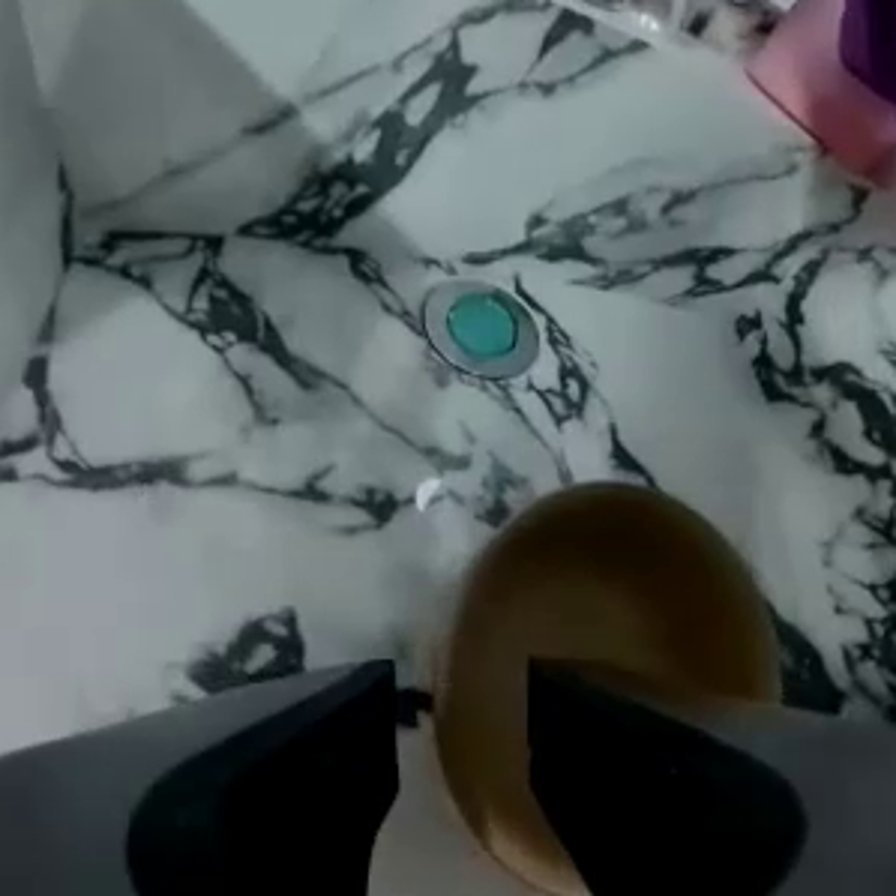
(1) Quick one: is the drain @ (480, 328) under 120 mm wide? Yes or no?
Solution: yes
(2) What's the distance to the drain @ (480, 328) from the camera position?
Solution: About 0.209 m.
